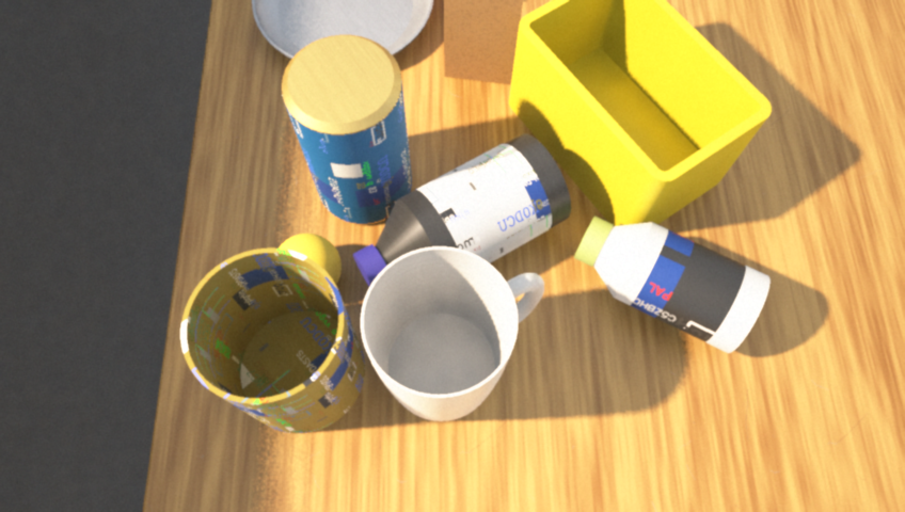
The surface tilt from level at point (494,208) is 26 deg.
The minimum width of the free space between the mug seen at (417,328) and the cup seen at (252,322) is 0.9 cm.
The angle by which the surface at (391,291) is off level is 88 deg.
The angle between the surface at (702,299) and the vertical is 57 deg.
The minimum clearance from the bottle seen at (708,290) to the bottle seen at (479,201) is 1.4 cm.
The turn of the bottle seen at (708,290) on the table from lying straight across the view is 28 deg.
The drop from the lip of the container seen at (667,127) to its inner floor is 7.7 cm.
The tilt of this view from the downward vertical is 22 deg.
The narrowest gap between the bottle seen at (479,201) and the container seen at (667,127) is 2.8 cm.
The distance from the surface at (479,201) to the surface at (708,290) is 14.4 cm.
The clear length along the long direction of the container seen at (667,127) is 13.1 cm.
